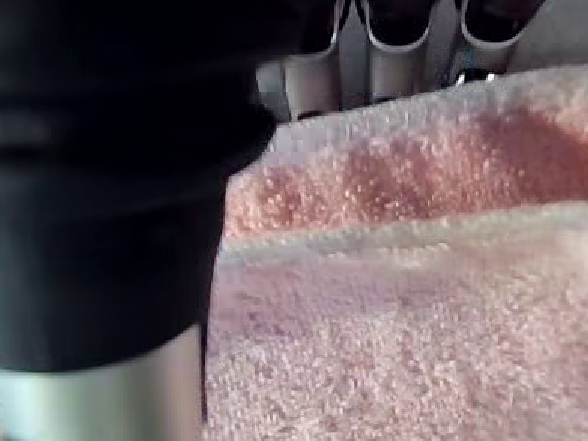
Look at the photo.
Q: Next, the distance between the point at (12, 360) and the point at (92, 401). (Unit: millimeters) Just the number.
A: 10
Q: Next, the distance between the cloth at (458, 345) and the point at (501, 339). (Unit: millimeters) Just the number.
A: 11
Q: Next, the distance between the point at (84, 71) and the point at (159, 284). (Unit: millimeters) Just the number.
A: 23
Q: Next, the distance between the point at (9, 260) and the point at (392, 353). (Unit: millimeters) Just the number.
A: 90
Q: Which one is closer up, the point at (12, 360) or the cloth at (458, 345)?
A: point at (12, 360)
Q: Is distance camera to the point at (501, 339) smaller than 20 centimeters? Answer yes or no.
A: yes
